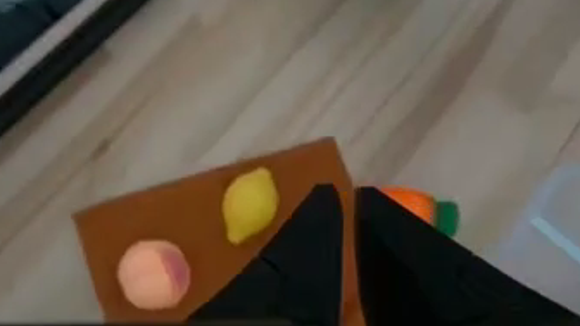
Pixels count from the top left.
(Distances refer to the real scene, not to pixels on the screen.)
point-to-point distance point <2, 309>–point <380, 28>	40.7cm
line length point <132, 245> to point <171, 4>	21.8cm
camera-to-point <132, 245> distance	45.8cm
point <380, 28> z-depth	53.9cm
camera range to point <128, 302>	45.2cm
